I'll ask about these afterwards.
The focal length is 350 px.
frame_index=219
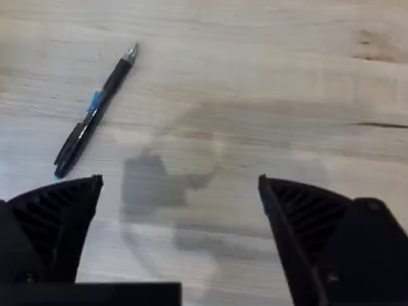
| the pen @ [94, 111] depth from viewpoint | 322 mm. |
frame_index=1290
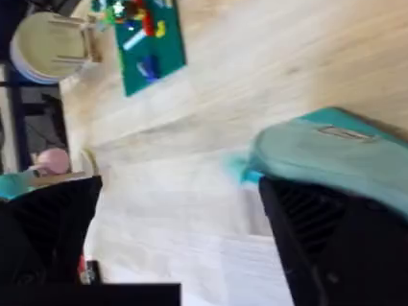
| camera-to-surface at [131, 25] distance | 495 mm. |
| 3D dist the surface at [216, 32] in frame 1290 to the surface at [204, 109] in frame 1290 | 85 mm. |
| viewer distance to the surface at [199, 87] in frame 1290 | 402 mm. |
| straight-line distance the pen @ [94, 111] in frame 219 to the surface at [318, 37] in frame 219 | 219 mm. |
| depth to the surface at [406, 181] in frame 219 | 347 mm. |
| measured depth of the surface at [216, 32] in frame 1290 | 370 mm. |
